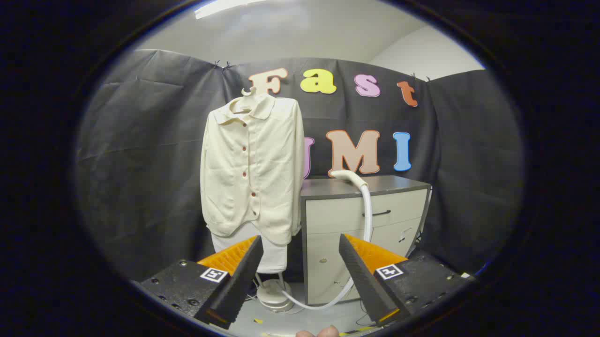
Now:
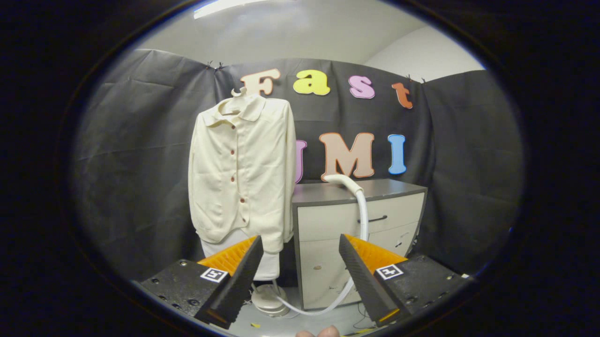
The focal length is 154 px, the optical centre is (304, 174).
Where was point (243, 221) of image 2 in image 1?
[254, 214]
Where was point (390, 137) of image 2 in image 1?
[395, 135]
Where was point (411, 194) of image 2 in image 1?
[414, 189]
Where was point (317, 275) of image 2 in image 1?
[322, 268]
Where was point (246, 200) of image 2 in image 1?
[257, 193]
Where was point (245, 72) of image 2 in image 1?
[252, 71]
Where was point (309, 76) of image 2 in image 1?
[316, 75]
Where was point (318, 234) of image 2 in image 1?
[325, 227]
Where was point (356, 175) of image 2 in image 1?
[361, 171]
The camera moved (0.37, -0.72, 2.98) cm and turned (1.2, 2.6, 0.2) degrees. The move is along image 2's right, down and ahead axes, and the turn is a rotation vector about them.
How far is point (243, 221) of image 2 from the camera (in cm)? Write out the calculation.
In image 1: (254, 214)
Lens distortion: too large to triangulate
Estimated depth ≈ 46.1 cm
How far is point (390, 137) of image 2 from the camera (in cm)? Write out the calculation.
In image 1: (395, 135)
Lens distortion: too large to triangulate
Estimated depth ≈ 87.3 cm
